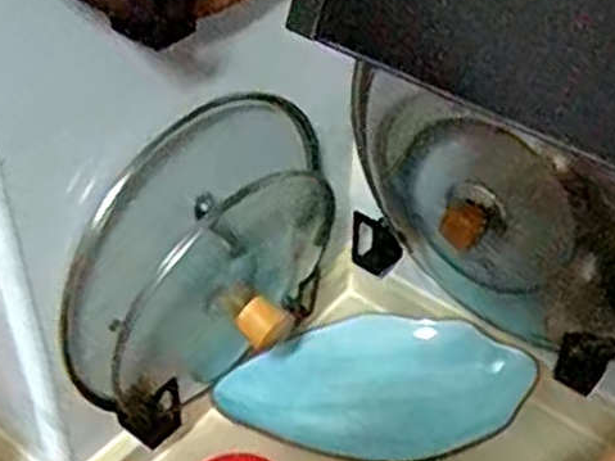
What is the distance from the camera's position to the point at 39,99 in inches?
22.38

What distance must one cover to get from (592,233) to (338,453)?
299mm

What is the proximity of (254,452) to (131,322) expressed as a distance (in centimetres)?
19.0

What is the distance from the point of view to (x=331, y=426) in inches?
31.93

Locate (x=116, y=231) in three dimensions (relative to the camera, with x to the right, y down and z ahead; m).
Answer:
(-0.140, 0.001, 0.669)

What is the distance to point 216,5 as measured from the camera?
0.611m

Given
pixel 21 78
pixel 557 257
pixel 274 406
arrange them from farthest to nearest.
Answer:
pixel 274 406
pixel 557 257
pixel 21 78

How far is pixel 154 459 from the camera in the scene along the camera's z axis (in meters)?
0.776

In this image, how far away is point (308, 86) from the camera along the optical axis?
2.503 ft

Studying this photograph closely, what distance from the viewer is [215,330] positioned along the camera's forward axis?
772 mm

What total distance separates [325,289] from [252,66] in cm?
32.6

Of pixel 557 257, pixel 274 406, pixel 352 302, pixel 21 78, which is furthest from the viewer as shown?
pixel 352 302

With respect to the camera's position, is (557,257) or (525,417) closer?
(557,257)

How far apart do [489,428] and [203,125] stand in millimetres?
384

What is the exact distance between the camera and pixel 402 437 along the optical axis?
0.814 meters

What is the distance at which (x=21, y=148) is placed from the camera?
57.5 centimetres

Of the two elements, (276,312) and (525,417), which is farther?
(525,417)

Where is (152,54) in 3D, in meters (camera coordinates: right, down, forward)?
(-0.105, -0.119, 0.612)

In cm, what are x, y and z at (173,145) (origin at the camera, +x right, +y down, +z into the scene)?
(-9.7, -6.2, 66.2)

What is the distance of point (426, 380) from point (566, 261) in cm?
17.9

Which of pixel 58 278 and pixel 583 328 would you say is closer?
pixel 58 278

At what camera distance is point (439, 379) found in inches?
32.36

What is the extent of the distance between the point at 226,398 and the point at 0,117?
1.173 feet
